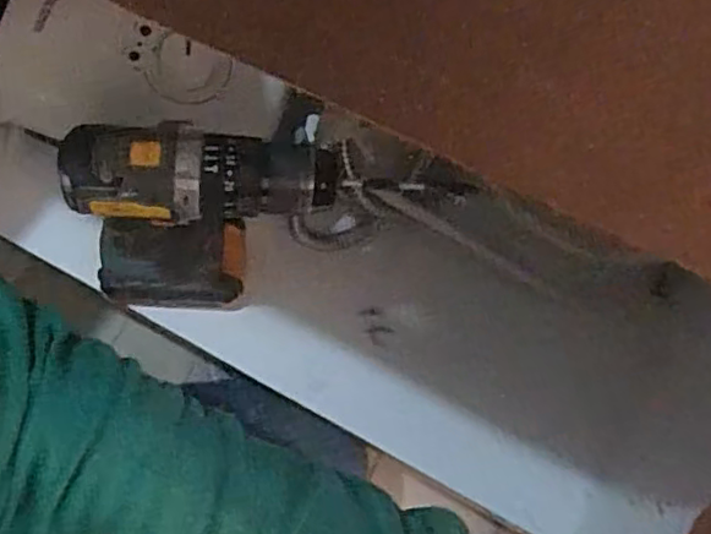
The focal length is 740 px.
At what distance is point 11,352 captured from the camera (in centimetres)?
27.1

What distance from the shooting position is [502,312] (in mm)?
642

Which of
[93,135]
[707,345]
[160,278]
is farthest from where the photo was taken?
[707,345]

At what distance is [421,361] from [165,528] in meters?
0.410

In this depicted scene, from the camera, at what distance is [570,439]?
25.93 inches

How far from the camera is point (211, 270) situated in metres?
0.560

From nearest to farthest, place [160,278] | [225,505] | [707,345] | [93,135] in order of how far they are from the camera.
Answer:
[225,505]
[93,135]
[160,278]
[707,345]

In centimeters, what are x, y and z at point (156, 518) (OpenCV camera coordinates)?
(-7.4, 9.2, 26.9)

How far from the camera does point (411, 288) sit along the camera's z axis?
641mm

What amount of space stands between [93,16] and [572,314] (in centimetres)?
44.2

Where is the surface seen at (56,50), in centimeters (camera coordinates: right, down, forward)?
(-24.5, -17.8, 56.0)

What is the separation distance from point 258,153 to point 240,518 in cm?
21.4

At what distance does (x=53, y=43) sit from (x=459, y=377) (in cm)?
43.9

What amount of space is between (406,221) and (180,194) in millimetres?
248

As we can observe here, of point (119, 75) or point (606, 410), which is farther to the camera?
point (606, 410)

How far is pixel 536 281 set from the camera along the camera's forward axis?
0.628 metres

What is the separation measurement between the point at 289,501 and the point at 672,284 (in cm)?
42.3

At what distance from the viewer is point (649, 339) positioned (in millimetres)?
625

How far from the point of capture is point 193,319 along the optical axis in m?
0.620

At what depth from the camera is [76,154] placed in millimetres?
407

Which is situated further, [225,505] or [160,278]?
[160,278]

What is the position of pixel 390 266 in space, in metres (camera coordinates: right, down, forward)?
(0.024, -0.002, 0.630)

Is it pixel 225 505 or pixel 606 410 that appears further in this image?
pixel 606 410
